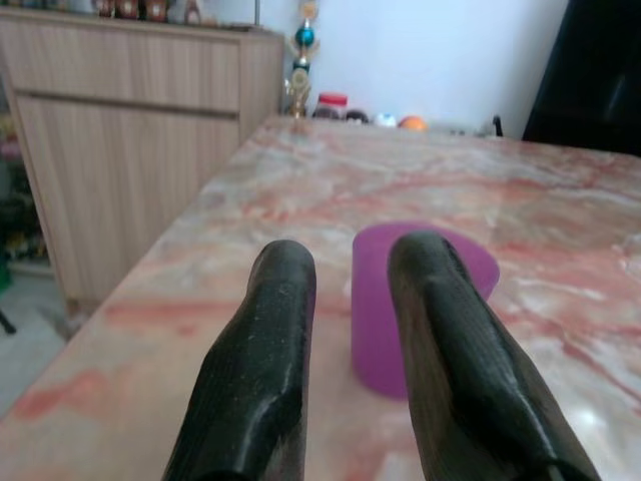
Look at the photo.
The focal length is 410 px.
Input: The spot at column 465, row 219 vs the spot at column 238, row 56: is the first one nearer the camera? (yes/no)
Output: yes
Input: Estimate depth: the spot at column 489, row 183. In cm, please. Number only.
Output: 57.9
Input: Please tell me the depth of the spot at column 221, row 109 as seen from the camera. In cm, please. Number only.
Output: 94.2
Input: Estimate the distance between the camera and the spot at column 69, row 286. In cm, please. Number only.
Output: 124.9
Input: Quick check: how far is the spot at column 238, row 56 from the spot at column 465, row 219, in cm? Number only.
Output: 66.8
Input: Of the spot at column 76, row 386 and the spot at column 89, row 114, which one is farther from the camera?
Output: spot at column 89, row 114
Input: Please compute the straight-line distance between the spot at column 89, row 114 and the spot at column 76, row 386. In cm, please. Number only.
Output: 96.2
